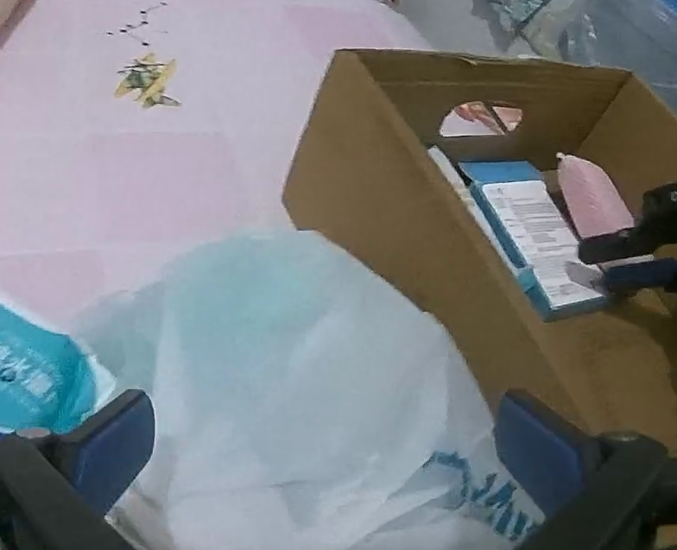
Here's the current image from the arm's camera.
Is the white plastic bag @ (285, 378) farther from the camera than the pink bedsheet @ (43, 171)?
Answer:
nope
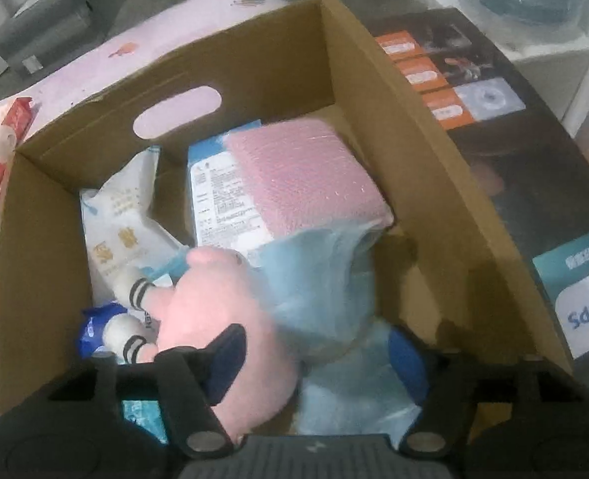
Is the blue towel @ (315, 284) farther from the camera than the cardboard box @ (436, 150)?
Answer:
yep
